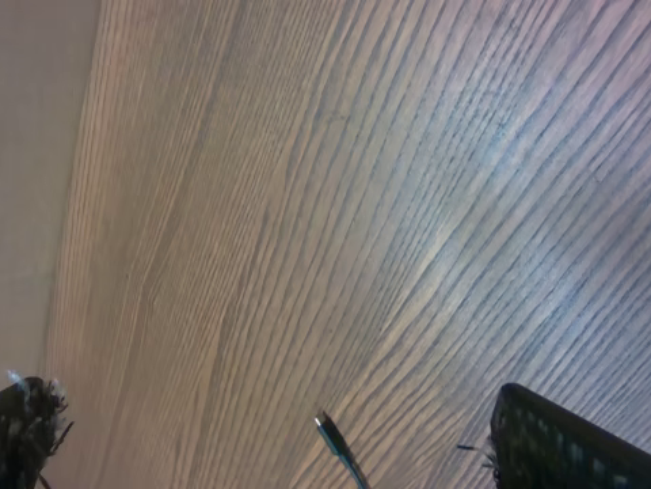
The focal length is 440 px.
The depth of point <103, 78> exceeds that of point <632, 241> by 18.1 centimetres.
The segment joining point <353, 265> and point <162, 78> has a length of 23.5 centimetres.
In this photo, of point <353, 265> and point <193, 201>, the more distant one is point <193, 201>.
